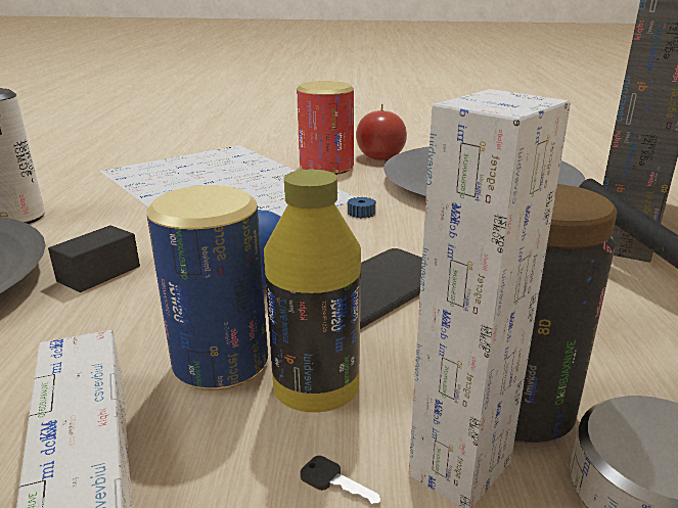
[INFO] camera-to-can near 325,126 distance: 30.6 inches
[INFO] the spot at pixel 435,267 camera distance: 10.6 inches
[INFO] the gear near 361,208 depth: 26.3 inches
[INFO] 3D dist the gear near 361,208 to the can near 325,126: 6.4 inches
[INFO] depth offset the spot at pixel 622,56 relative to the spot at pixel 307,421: 58.5 inches
